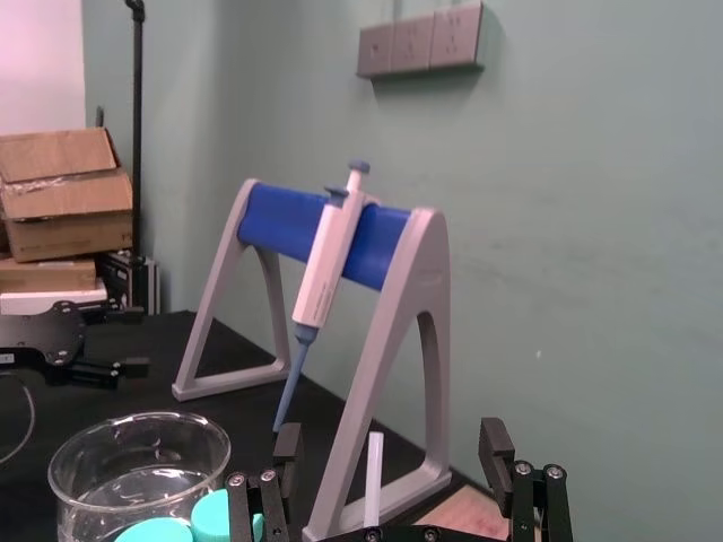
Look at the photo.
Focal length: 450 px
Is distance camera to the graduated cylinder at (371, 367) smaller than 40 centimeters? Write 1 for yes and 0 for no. There isn't a graduated cylinder in this view.
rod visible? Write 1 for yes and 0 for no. 1
